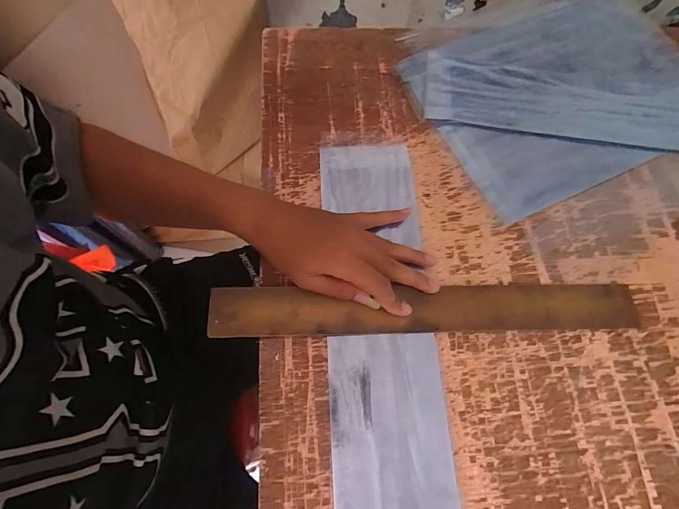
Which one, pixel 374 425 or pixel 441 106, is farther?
pixel 441 106

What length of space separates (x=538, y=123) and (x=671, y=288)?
0.242m

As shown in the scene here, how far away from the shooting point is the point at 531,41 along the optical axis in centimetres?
48.3

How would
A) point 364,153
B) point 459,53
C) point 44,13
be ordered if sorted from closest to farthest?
point 364,153 < point 459,53 < point 44,13

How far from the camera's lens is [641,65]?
1.557 ft

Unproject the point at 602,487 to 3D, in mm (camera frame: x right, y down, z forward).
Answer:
(233, 207, 302)

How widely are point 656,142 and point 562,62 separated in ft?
0.526

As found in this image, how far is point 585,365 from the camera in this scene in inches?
13.33

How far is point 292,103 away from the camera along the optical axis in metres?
0.441

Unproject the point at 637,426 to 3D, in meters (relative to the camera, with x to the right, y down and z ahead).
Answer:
(0.283, 0.163, 0.323)

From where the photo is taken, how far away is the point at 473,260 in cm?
37.3

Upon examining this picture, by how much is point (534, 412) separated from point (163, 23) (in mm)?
911

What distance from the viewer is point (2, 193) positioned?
0.216 m

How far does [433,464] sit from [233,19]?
2.774 ft

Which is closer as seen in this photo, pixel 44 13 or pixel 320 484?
pixel 320 484

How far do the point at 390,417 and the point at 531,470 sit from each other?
0.433 feet

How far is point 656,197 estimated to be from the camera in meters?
0.419

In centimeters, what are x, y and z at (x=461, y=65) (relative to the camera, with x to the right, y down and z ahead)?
(16.3, -25.1, 45.2)

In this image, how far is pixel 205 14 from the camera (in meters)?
0.692

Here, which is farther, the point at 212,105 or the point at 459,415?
the point at 212,105

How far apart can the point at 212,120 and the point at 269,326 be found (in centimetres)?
81.4

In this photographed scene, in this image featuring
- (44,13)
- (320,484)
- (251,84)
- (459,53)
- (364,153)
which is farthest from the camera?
(251,84)

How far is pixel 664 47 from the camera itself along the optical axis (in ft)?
1.613
